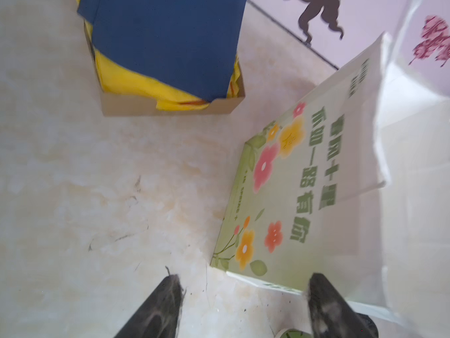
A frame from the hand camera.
Please estimate how far the white flowered paper bag at column 350, row 204 lies ahead of the gripper tips along its pointing axis. Give it in cm. Reply in plain English.
The white flowered paper bag at column 350, row 204 is 6.2 centimetres ahead.
Could you tell me how far to the left or right the white flowered paper bag at column 350, row 204 is from the fingers (cm)? Reply in plain English.
That's 7.5 centimetres to the right.
